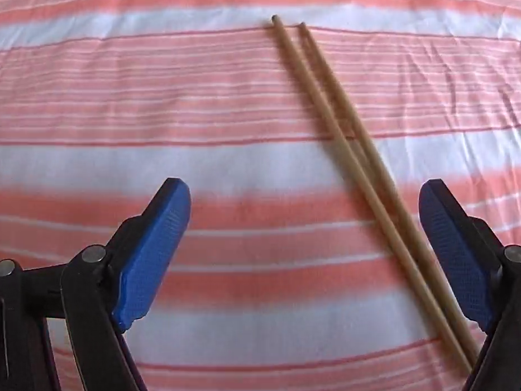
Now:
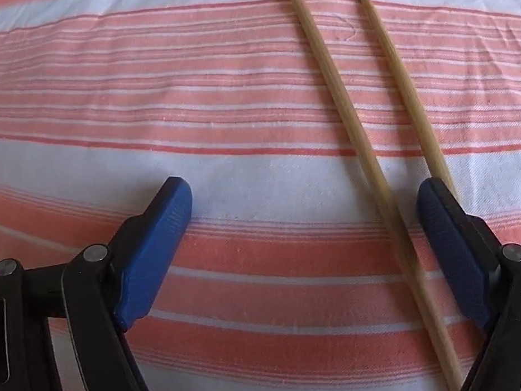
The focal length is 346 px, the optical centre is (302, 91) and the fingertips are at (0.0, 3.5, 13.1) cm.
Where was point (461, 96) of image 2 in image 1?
[396, 97]
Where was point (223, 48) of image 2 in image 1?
[216, 67]
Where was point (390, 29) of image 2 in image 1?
[341, 50]
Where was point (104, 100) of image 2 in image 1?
[120, 109]
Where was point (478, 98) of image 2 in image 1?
[409, 98]
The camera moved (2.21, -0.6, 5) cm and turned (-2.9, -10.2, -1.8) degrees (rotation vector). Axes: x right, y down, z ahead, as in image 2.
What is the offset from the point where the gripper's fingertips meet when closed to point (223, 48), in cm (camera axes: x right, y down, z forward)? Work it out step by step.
Match in image 1: (216, 67)
Lens distortion: small
Without the rotation = (216, 67) rotated by (2.9, 10.2, 1.8) degrees = (280, 49)
Parallax in x = 280 − 223 = 57 px
Pixels from centre = 280 − 302 = -22 px
Depth = (focal length × move right − pixels from centre × move ahead) ÷ parallax = (346 × 2.21 − (-22) × 5) ÷ 57 = (764.66 − (-110)) ÷ 57 = 874.66 ÷ 57 = 15.3 cm
Right of the camera = (x − centre x) × depth ÷ focal length = (223 − 302) × 15.3 ÷ 346 = -3.5 cm
Down from the camera = (y − centre y) × depth ÷ focal length = (48 − 91) × 15.3 ÷ 346 = -1.9 cm
From the fingertips = (right, down, depth) − fingertips = (-3.5, -1.9, 15.3) − (0.0, 3.5, 13.1) = (-3.5, -5.4, 2.2) cm
Would closing now pinch that exact spot? no
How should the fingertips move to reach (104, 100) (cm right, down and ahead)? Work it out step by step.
Match in image 1: (120, 109)
Lens distortion: significant, but it mostly cancels in the depth
Without the rotation = (120, 109) rotated by (2.9, 10.2, 1.8) degrees = (193, 86)
Parallax in x = 193 − 104 = 89 px
Pixels from centre = 193 − 302 = -109 px
Depth = (focal length × move right − pixels from centre × move ahead) ÷ parallax = (346 × 2.21 − (-109) × 5) ÷ 89 = (764.66 − (-545)) ÷ 89 = 1309.66 ÷ 89 = 14.7 cm
Right of the camera ≈ -9.6 cm
Down from the camera ≈ 0.4 cm
From the fingertips = (right, down, depth) − fingertips = (-9.6, 0.4, 14.7) − (0.0, 3.5, 13.1) = (-9.6, -3.1, 1.6) cm
Would closing now pinch that exact spot? no
